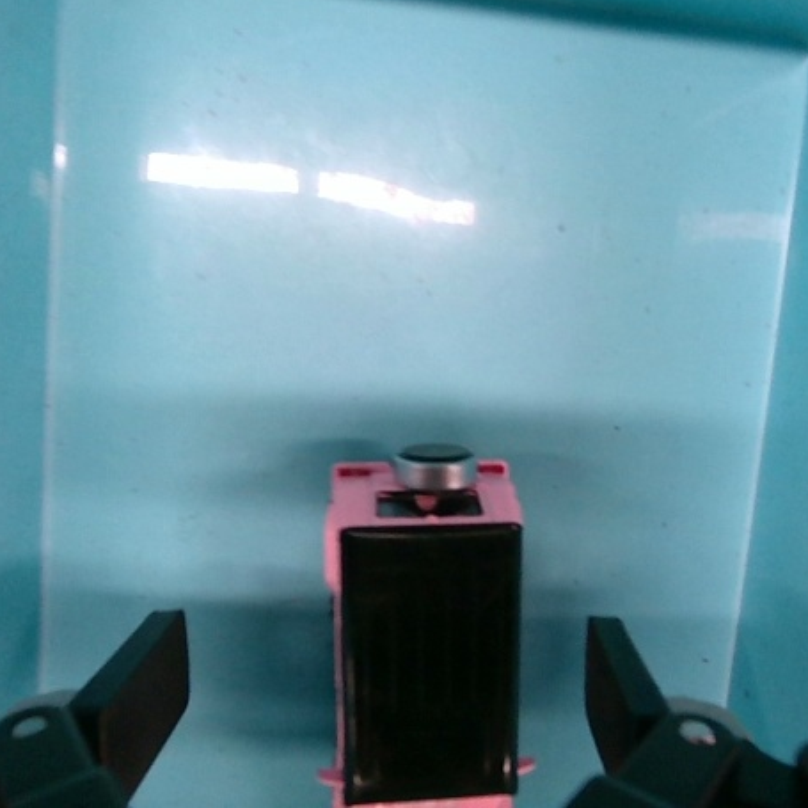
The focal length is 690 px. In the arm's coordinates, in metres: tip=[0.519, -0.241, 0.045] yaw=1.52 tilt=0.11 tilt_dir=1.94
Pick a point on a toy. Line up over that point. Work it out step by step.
Toy: at (425, 641)
Where the gripper would land: (392, 634)
Error right in the picture ≈ 0.007 m
Error up in the picture ≈ 0.000 m
Picture right, in the arm's axes = (cos(yaw), sin(yaw)) = (cos(1.52), sin(1.52)) = (0.051, 0.999)
Picture up, in the arm's axes = (-sin(yaw), cos(yaw)) = (-0.999, 0.051)
Move = error right × picture right + error up × picture up = 0.007 × (0.051, 0.999) + 0.000 × (-0.999, 0.051) = (0.000, 0.007) m
Goal = tip + move = (0.519, -0.241) + (0.000, 0.007) = (0.519, -0.234) m
Distance to move = √(0.000² + 0.007²) = 0.007 m
Lined up to begin with (within 0.02 m)? 0.007 < 0.02, so yes
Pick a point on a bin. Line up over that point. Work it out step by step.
Bin: at (400, 276)
Where the gripper would land: (392, 634)
Error right in the picture ≈ 0.005 m
Error up in the picture ≈ 0.089 m
Picture right, in the arm's axes = (cos(yaw), sin(yaw)) = (cos(1.52), sin(1.52)) = (0.051, 0.999)
Picture up, in the arm's axes = (-sin(yaw), cos(yaw)) = (-0.999, 0.051)
Move = error right × picture right + error up × picture up = 0.005 × (0.051, 0.999) + 0.089 × (-0.999, 0.051) = (-0.089, 0.010) m
Goal = tip + move = (0.519, -0.241) + (-0.089, 0.010) = (0.430, -0.231) m
Distance to move = √((-0.089)² + 0.010²) = 0.090 m
Lined up to begin with (within 0.02 m)? 0.090 ≥ 0.02, so no
